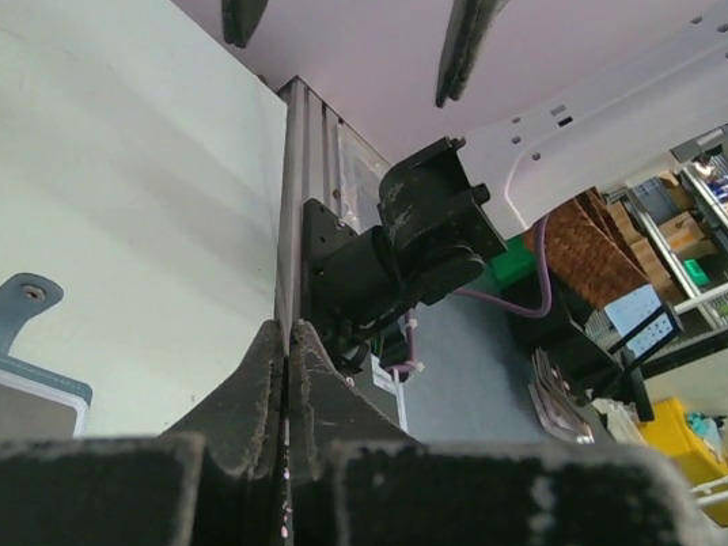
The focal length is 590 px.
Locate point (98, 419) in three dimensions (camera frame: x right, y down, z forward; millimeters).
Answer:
(-124, 68, 260)

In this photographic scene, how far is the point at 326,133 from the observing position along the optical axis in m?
0.651

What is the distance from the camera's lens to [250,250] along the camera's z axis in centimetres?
42.7

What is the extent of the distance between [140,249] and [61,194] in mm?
54

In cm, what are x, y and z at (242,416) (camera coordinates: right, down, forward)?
(-1.8, 2.1, 8.4)

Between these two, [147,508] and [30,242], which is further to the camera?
[30,242]

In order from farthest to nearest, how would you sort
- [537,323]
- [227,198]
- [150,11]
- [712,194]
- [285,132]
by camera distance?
[712,194]
[537,323]
[285,132]
[150,11]
[227,198]

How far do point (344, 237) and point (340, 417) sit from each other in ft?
1.480

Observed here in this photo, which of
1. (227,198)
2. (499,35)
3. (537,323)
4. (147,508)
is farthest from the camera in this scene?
(537,323)

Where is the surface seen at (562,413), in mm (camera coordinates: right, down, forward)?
(244, 175, 762)

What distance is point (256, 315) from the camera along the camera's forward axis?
0.392 metres

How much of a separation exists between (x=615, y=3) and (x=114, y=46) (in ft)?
1.691

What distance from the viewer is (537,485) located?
0.109 feet

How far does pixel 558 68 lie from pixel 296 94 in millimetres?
301

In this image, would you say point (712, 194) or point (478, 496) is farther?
point (712, 194)

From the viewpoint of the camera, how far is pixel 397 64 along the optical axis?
0.672 meters

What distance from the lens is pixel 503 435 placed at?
612mm

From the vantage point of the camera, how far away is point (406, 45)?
25.78 inches

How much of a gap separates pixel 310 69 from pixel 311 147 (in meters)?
0.124

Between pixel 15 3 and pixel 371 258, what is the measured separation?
296 millimetres

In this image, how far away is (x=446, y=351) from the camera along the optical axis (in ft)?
1.980

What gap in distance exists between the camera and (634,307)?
2.442 metres

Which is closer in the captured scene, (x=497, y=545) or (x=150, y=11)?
(x=497, y=545)
